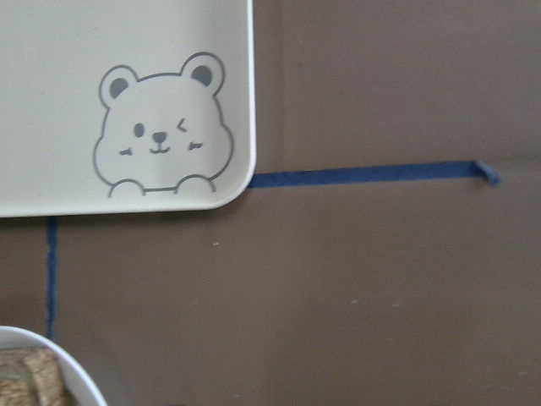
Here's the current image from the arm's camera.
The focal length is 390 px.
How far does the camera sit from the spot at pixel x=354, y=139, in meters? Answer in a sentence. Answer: Measured from the camera, the spot at pixel x=354, y=139 is 0.251 m away.
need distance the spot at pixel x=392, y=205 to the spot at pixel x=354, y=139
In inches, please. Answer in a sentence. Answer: The 3D distance between the spot at pixel x=392, y=205 and the spot at pixel x=354, y=139 comes to 1.9 in.
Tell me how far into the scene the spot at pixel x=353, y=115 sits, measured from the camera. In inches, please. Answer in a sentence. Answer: The camera is separated from the spot at pixel x=353, y=115 by 9.9 in.
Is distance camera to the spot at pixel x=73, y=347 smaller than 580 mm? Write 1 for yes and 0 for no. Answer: 1
